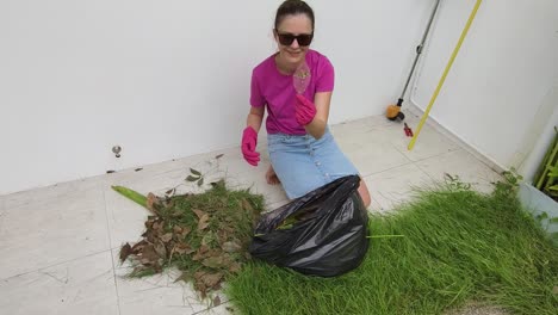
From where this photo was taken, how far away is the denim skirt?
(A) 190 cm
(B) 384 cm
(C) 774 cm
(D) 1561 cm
A
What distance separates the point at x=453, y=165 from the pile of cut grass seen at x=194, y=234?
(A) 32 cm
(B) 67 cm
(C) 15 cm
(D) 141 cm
D
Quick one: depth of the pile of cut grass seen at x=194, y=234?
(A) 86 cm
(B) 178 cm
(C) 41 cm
B
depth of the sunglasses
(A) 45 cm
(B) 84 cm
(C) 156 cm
C
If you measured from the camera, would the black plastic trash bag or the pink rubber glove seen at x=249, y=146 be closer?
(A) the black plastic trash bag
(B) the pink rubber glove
A
